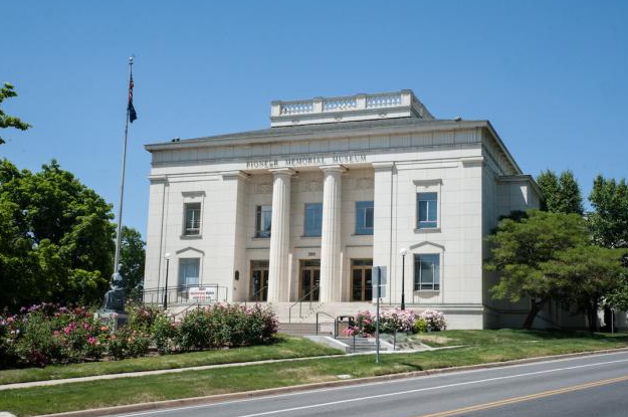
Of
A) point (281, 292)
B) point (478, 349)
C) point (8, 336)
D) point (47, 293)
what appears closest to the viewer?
point (8, 336)

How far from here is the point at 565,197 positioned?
67.5 meters

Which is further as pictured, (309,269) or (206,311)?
(309,269)

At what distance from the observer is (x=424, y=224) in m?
45.4

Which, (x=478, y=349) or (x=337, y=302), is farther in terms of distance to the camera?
(x=337, y=302)

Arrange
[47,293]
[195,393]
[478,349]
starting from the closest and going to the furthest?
[195,393] → [478,349] → [47,293]

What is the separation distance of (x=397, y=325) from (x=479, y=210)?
36.4ft

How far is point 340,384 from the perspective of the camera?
20.7 meters

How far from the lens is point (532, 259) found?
4064 centimetres

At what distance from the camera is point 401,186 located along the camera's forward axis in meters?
46.0

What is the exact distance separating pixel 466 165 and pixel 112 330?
25.4m

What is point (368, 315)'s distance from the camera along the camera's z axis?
117 ft

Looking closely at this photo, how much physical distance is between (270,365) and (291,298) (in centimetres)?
2486

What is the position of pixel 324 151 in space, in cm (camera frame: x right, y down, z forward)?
(66, -373, 4816)

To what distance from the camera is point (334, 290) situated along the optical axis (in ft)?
153

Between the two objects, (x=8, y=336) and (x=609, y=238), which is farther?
(x=609, y=238)

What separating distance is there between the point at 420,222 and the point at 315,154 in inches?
329

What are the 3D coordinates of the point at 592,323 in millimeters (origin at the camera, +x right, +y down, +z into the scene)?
(20759, 8543, 54916)

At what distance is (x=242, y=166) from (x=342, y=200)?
7172 millimetres

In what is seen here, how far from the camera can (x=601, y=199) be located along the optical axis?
60110 mm

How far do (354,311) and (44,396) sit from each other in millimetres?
27497

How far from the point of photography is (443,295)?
43732mm

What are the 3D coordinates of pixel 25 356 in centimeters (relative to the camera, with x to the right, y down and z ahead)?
(-871, 446, 2248)
